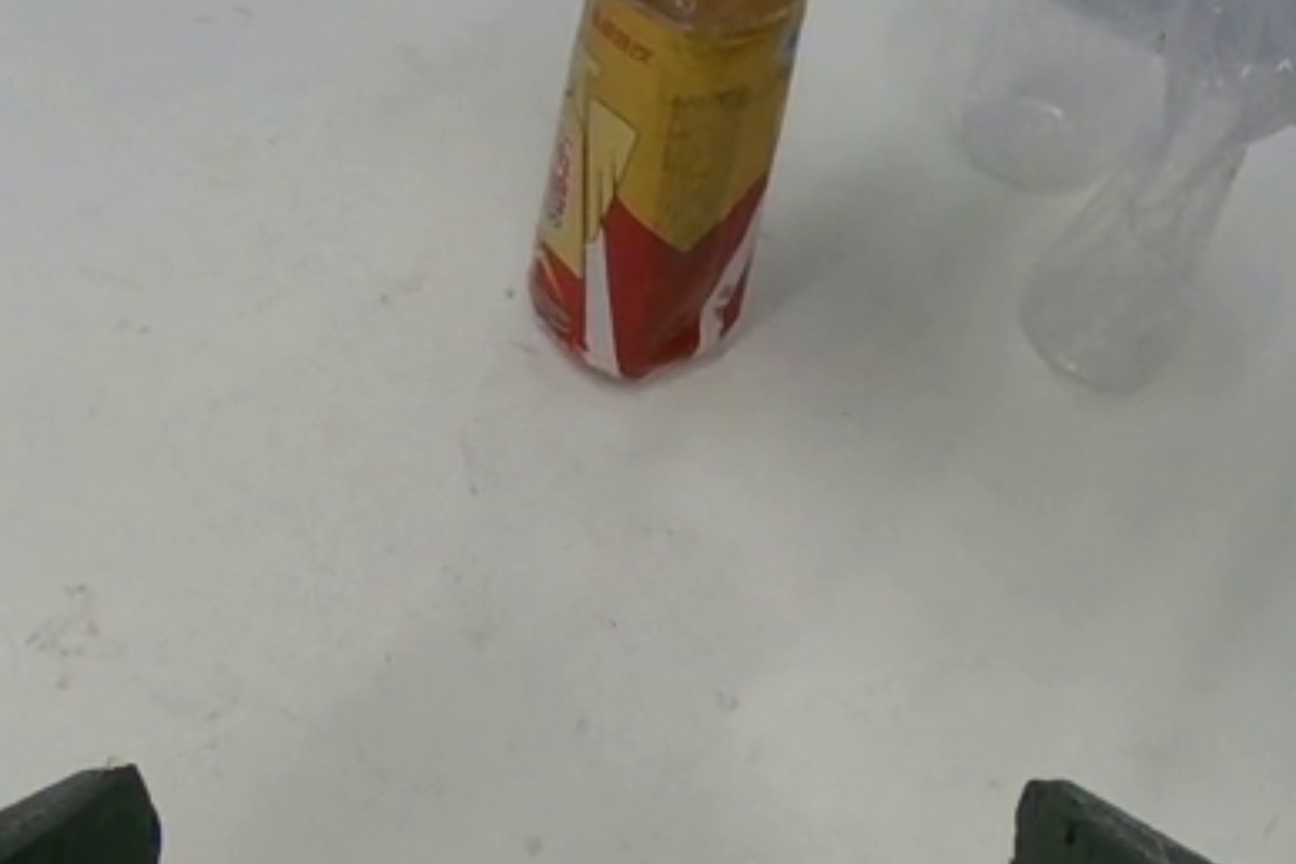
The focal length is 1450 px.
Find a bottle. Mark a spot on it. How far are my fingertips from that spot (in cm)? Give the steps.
Where the fingertips would meet: at (578, 803), depth ≈ 14.9 cm
Bottle: at (681, 68), depth ≈ 41.5 cm
Ahead = object depth - fingertip depth = 41.5 - 14.9 = 26.6 cm
Right of the fingertips ≈ 2.0 cm
Down from the fingertips ≈ -18.0 cm
Total distance = sqrt(ahead^2 + right^2 + down^2) = sqrt(26.6^2 + 2.0^2 + (-18.0)^2) = 32.2 cm
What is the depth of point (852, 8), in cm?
65.1
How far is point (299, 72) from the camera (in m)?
0.593
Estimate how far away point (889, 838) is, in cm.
44.3
